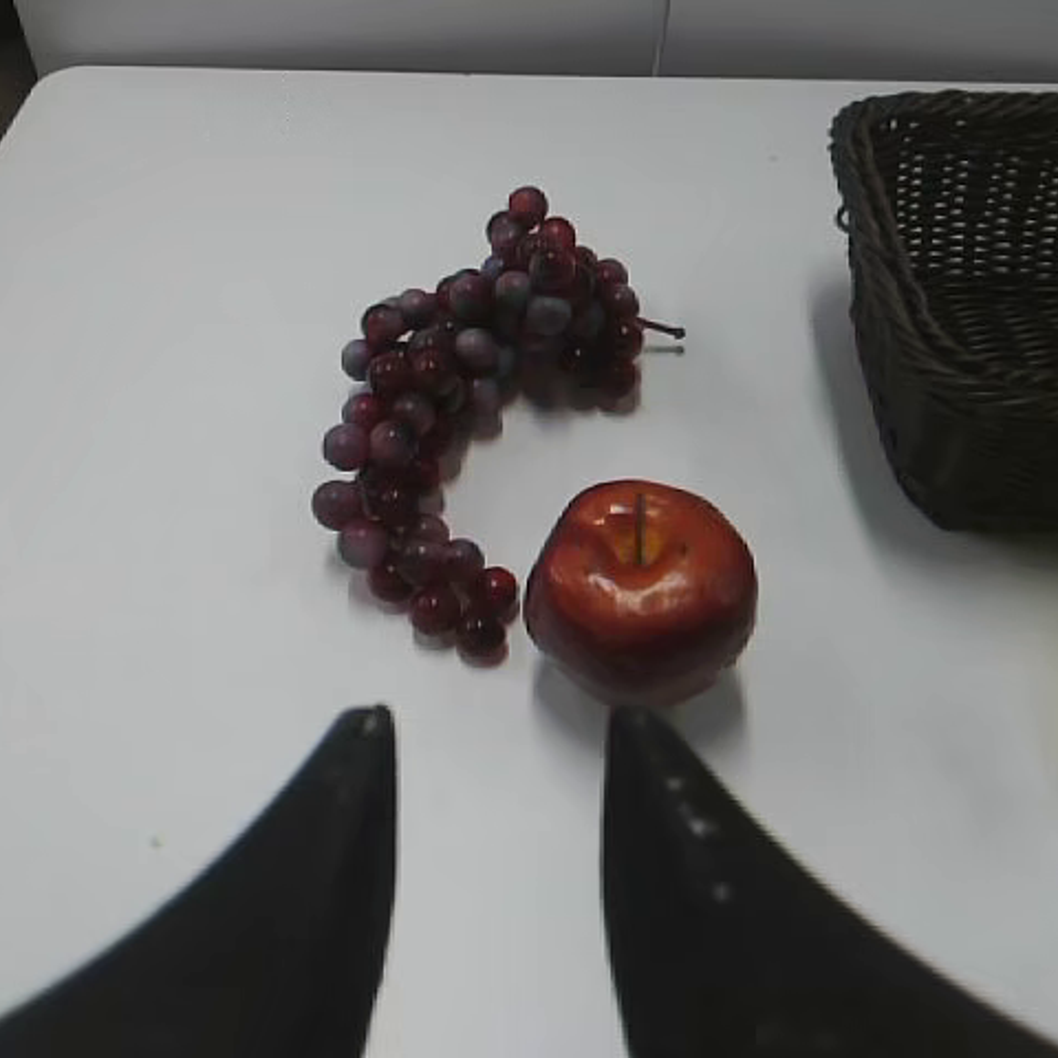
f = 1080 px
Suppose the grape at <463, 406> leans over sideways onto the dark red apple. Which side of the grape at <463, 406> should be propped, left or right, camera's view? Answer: right
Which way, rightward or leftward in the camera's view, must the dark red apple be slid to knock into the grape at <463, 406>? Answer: leftward
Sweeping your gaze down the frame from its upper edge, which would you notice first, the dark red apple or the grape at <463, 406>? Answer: the grape
